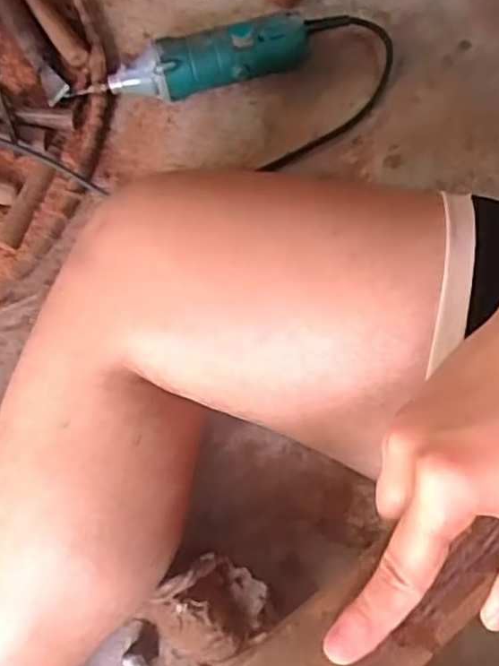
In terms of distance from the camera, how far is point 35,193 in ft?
1.910

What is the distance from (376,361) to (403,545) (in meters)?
0.143

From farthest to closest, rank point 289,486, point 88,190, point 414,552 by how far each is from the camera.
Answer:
1. point 88,190
2. point 289,486
3. point 414,552

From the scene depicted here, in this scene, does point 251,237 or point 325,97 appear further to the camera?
point 325,97

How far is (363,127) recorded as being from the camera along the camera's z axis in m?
0.635

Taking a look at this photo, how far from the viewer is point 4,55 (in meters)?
0.631

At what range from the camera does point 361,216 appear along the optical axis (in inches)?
15.63

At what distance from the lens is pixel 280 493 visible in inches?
21.18

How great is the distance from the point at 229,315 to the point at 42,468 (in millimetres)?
139

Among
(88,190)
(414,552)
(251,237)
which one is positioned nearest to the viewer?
(414,552)

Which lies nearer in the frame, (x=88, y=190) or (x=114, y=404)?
(x=114, y=404)

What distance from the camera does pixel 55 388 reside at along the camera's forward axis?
39.7cm

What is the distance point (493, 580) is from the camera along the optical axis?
265 mm

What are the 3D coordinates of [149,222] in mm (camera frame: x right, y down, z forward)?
(-58, -63, 388)

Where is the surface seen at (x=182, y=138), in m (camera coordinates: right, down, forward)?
(-0.062, -0.179, 0.626)

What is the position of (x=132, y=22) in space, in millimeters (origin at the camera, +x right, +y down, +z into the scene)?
(-112, -297, 649)

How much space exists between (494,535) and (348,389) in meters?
0.135

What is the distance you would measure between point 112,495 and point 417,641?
0.637ft

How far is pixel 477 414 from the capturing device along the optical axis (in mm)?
248

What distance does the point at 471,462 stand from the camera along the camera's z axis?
239 millimetres

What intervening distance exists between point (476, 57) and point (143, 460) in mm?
508

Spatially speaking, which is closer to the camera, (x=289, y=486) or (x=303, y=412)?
(x=303, y=412)

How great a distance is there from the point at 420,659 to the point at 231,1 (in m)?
0.597
